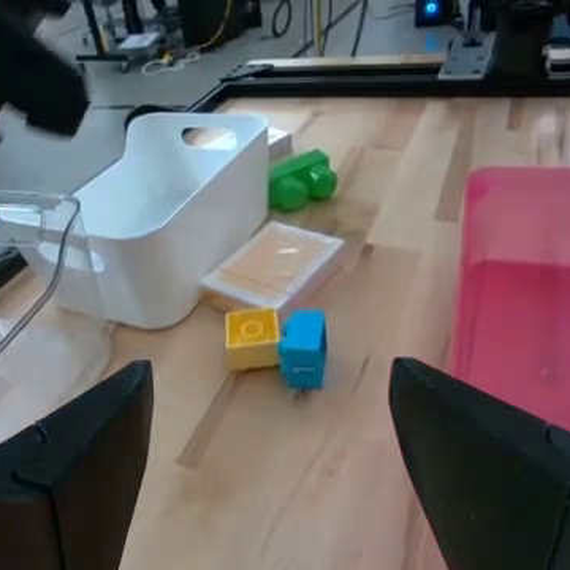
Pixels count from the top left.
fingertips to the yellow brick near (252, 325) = 20 cm.
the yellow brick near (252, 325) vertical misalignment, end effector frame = 7 cm down.
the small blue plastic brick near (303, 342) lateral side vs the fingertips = Right.
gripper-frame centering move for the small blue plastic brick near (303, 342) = 3 cm right / 7 cm down.
